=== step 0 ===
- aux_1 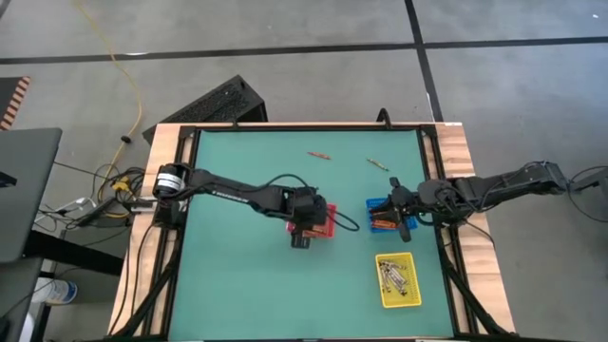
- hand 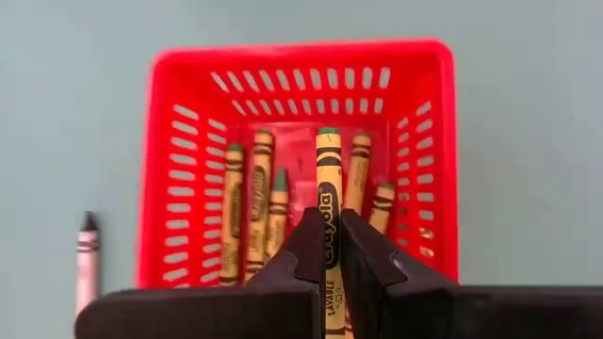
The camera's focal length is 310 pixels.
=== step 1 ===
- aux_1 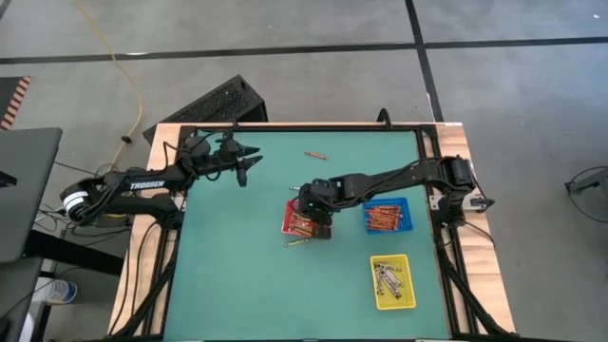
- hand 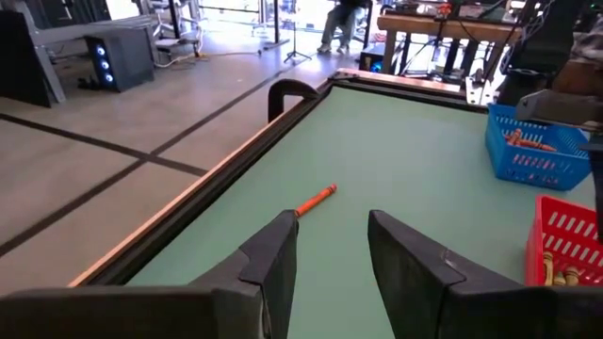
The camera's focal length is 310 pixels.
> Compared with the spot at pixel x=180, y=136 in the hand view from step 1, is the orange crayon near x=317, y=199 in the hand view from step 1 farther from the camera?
No.
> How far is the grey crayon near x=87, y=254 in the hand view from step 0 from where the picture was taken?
From where the picture was taken, the grey crayon near x=87, y=254 in the hand view from step 0 is about 18.0 cm away.
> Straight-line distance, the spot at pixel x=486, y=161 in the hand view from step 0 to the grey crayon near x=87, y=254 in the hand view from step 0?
Between the spot at pixel x=486, y=161 in the hand view from step 0 and the grey crayon near x=87, y=254 in the hand view from step 0, the distance is 23.8 cm.
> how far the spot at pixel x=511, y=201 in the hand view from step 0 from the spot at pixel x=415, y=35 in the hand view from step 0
The segment joining the spot at pixel x=511, y=201 in the hand view from step 0 and the spot at pixel x=415, y=35 in the hand view from step 0 has a length of 11.1 cm.
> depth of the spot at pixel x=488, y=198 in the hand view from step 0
The camera sees the spot at pixel x=488, y=198 in the hand view from step 0 at a depth of 16.6 cm.
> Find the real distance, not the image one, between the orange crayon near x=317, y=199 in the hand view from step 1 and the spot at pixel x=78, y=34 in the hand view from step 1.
The actual distance between the orange crayon near x=317, y=199 in the hand view from step 1 and the spot at pixel x=78, y=34 in the hand view from step 1 is close to 314.5 cm.
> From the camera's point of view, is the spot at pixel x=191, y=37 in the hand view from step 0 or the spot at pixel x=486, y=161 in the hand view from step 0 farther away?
Depth comparison of the spot at pixel x=486, y=161 in the hand view from step 0 and the spot at pixel x=191, y=37 in the hand view from step 0: the farther is the spot at pixel x=191, y=37 in the hand view from step 0.
